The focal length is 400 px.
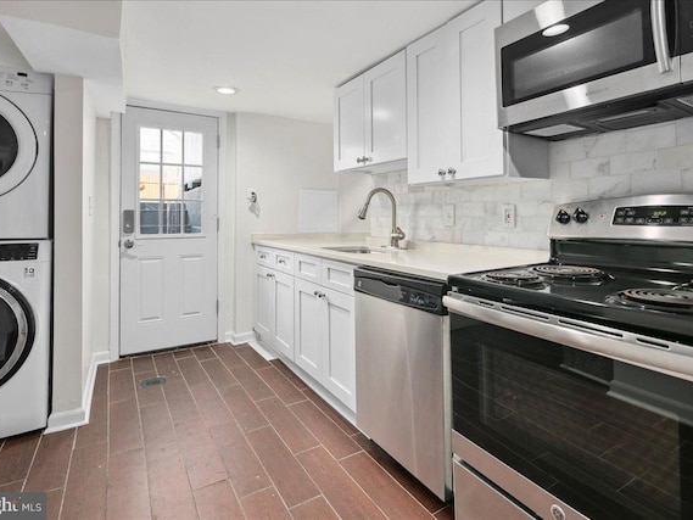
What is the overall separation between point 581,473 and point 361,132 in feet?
7.40

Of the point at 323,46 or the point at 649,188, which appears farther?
the point at 323,46

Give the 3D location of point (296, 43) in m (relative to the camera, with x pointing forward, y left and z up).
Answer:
(2.23, 0.28, 1.21)

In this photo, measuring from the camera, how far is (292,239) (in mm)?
3808

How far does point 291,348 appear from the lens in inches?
110

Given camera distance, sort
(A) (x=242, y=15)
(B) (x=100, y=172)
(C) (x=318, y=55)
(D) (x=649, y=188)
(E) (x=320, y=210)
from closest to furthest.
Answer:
(D) (x=649, y=188) < (A) (x=242, y=15) < (C) (x=318, y=55) < (B) (x=100, y=172) < (E) (x=320, y=210)

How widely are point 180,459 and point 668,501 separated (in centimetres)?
183

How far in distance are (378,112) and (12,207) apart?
82.1 inches

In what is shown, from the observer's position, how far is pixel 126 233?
3276mm

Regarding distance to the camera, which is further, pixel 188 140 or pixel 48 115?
pixel 188 140

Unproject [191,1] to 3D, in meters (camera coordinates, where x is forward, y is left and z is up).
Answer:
(1.83, 0.71, 1.18)

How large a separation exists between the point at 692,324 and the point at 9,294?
271 cm

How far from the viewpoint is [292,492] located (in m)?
1.63

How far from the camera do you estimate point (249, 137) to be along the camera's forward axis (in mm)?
3619

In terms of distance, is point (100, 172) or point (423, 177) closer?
point (423, 177)

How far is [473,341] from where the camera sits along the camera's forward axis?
1300 millimetres

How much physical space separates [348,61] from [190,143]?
5.70 ft

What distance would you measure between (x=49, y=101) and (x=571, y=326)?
2651 mm

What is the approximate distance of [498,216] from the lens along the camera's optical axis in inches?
83.8

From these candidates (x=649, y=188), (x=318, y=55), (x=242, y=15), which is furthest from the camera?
(x=318, y=55)

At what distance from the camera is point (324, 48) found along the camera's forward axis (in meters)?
2.30

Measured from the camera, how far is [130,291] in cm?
330

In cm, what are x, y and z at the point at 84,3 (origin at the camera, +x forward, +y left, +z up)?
(170, 111, 109)
